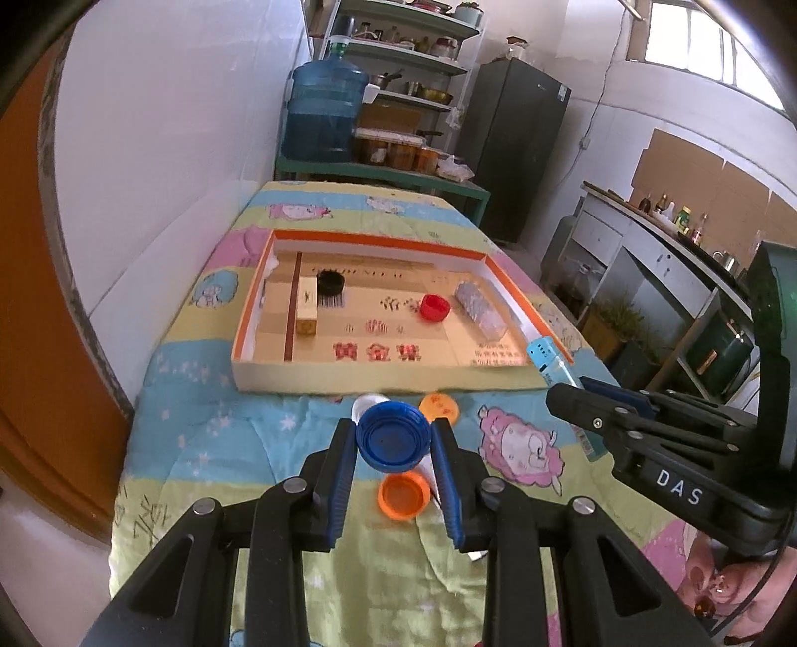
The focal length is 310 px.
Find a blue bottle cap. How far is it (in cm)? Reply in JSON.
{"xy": [394, 434], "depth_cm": 11.8}
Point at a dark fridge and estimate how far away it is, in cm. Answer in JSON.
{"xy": [516, 111], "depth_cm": 147.4}
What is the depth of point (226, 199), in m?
0.384
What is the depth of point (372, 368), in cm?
20.6
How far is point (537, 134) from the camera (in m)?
1.606
